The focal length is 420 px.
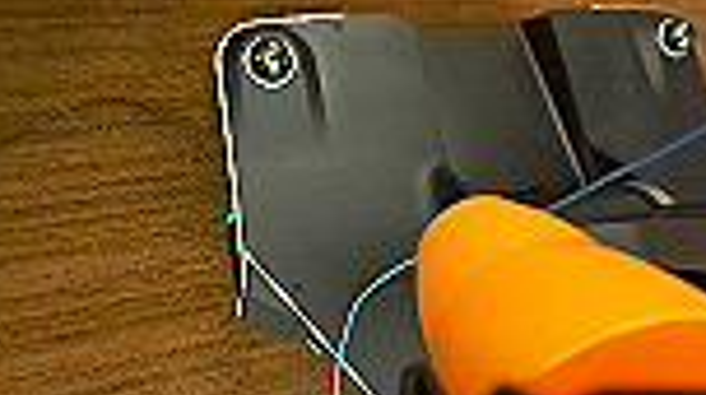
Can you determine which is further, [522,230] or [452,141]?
[452,141]

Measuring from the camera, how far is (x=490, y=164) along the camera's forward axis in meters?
0.505

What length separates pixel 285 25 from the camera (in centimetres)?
45.5

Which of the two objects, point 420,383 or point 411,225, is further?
point 411,225

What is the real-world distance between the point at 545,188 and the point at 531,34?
0.216 metres

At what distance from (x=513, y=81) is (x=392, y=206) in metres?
0.262

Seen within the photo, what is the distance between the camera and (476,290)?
14.6 cm

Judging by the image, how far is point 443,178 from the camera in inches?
17.61

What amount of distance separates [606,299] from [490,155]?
0.413 metres

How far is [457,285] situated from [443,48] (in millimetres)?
456

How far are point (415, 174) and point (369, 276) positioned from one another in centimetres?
11.9

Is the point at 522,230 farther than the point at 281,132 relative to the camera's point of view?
No

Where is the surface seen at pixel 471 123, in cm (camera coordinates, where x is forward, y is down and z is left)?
(51.8, -9.2, -14.7)

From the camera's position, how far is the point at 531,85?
55.0 cm

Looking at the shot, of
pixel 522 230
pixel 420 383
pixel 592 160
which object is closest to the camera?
pixel 420 383

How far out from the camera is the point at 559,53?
0.525 meters

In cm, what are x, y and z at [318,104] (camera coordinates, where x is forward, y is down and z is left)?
(44.4, -9.8, 3.6)

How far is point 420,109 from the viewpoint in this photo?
0.463 meters

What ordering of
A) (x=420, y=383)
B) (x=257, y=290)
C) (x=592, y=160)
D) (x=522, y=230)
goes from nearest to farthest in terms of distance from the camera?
(x=420, y=383), (x=522, y=230), (x=257, y=290), (x=592, y=160)

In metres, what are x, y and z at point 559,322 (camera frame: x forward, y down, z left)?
(0.115, 0.035, -0.057)

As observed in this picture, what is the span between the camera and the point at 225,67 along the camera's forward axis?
17.13 inches

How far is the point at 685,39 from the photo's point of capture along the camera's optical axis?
21.73 inches

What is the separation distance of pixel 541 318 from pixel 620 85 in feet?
1.750
